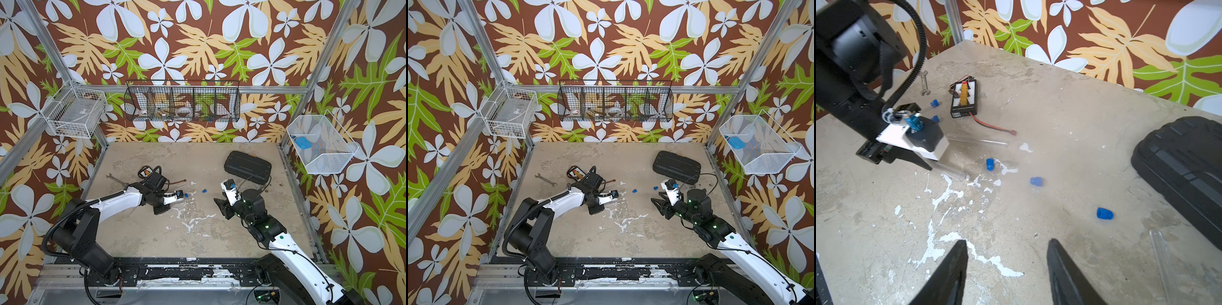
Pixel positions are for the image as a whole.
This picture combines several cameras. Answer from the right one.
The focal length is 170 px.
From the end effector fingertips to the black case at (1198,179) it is 297 millimeters.
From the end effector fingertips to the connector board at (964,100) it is 421 millimeters.
